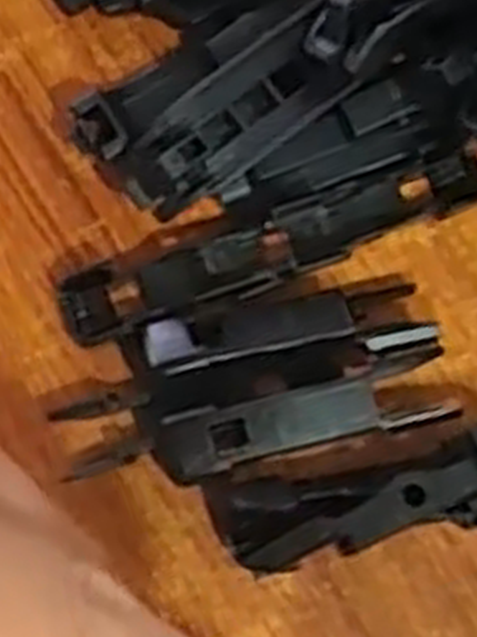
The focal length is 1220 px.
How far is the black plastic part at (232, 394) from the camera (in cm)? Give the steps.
Opposite edges: (51, 421), (436, 325)
Real span ≈ 7.5 cm
Span in the image = √((436 − 51)² + (421 − 325)²) = 397 px
Depth = focal length × real span / span in the image = 1220 × 7.5 / 397 = 23.0 cm
